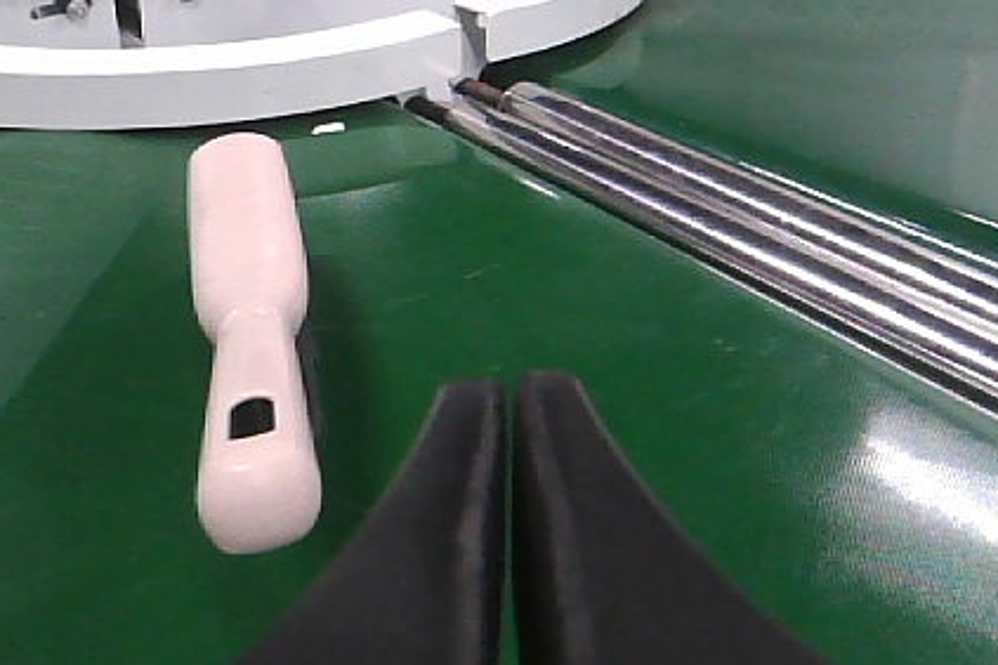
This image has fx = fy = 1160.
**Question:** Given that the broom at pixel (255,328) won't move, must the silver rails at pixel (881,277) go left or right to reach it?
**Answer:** left

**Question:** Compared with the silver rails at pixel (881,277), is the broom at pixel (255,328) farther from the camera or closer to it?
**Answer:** closer

